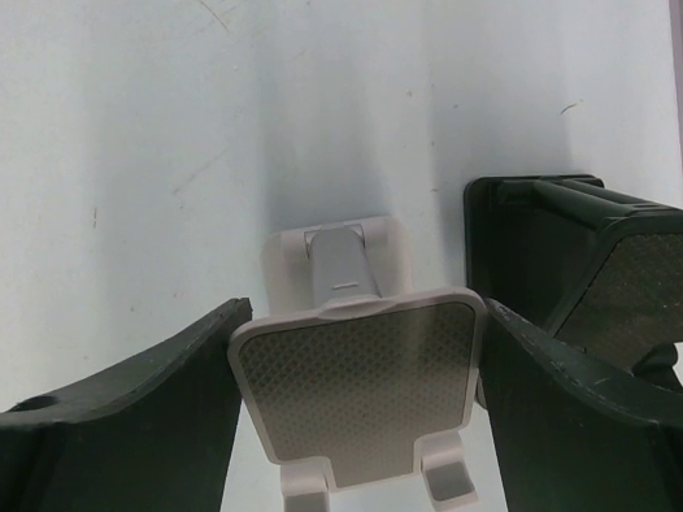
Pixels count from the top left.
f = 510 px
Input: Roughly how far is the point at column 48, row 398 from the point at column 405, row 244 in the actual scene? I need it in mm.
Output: Approx. 187 millimetres
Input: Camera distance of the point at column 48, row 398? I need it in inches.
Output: Approx. 3.2 inches
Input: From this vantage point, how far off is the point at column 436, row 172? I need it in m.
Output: Approx. 0.251 metres
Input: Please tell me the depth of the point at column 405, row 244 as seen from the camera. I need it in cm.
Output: Approx. 24.9 centimetres
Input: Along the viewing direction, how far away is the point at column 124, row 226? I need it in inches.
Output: Approx. 9.6 inches
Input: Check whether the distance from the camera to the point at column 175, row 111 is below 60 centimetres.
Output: Yes
